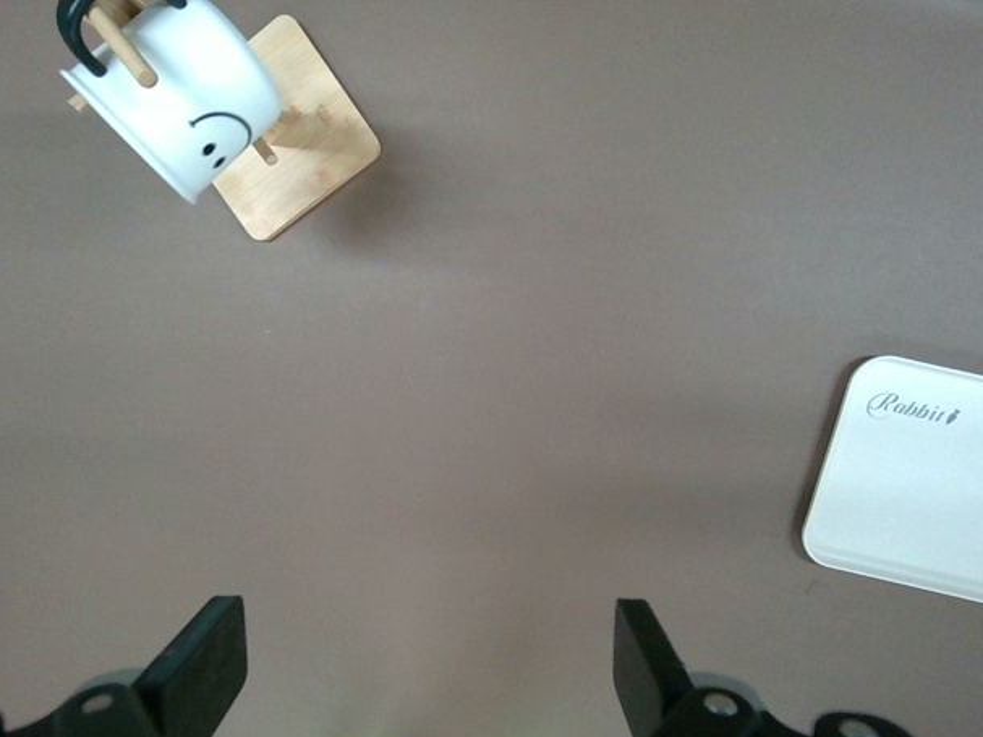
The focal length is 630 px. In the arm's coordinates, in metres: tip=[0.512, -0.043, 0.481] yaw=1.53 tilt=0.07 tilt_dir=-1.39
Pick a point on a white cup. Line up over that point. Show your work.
White cup: at (214, 101)
Spot straight below the gripper: (494, 407)
Gap right in the image ≈ -0.145 m
Gap up in the image ≈ 0.210 m
Image right, in the arm's axes = (cos(yaw), sin(yaw)) = (cos(1.53), sin(1.53)) = (0.041, 0.999)
Image up, in the arm's axes = (-sin(yaw), cos(yaw)) = (-0.999, 0.041)
Move = gap right * image right + gap up * image up = -0.145 * (0.041, 0.999) + 0.210 * (-0.999, 0.041) = (-0.216, -0.136) m
New position = tip + move = (0.512, -0.043) + (-0.216, -0.136) = (0.296, -0.179) m
Distance to move = sqrt((-0.216)^2 + (-0.136)^2) = 0.255 m
Lined up before moving (within 0.02 m)? 0.255 >= 0.02, so no
